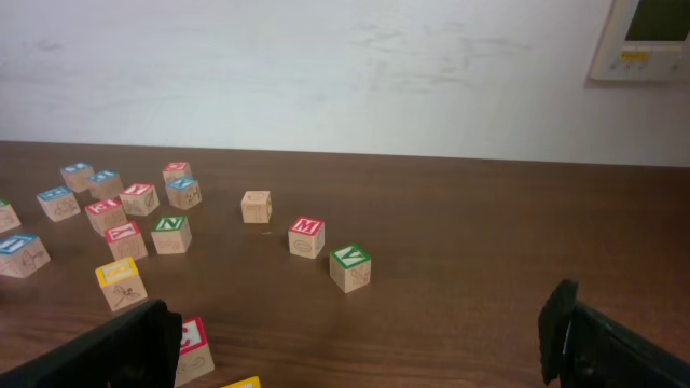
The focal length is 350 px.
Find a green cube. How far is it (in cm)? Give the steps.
Location: (350, 267)
Edges: (343, 248), (359, 288)
Size in pixels = √((359 − 343)² + (288 − 248)²) = 43 px
Physical size ≈ 4.1 cm
Distance = focal length × physical size ÷ size in pixels = 350 × 4.1 ÷ 43 = 33.4 cm
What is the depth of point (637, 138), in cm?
57.2
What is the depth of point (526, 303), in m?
0.32
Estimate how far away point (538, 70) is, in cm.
53.6
